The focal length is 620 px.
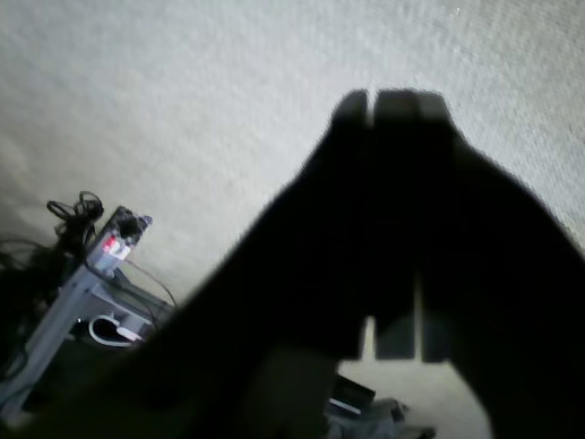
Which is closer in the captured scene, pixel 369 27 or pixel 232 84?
pixel 369 27

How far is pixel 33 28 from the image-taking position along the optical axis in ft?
3.263

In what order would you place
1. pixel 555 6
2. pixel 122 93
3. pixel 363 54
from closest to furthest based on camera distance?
pixel 555 6
pixel 363 54
pixel 122 93

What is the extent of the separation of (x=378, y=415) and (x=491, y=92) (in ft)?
4.480

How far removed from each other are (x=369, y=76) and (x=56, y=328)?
120.0cm

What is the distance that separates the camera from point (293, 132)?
93.2cm

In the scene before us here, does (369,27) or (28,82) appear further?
(28,82)

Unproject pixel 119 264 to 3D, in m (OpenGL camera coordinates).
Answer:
(-0.403, -0.103, -1.609)

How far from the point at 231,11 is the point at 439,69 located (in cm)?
27.1

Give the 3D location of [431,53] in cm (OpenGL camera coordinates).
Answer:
(16.2, 19.3, -69.8)

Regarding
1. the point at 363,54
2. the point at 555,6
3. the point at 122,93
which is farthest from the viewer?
the point at 122,93

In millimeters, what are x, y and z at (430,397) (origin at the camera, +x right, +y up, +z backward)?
(372, -475, -1653)

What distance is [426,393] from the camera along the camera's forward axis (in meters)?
1.641

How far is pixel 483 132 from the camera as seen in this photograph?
2.507ft

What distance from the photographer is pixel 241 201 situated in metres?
1.156

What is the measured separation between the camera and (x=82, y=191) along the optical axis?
1381mm

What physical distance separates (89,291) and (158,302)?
16.6cm

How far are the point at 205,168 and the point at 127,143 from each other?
152mm

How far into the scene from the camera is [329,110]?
2.803 feet

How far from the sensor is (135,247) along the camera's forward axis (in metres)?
1.496

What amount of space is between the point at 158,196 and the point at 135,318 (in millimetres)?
613

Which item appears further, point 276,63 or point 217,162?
point 217,162

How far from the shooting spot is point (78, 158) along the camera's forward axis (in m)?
1.275
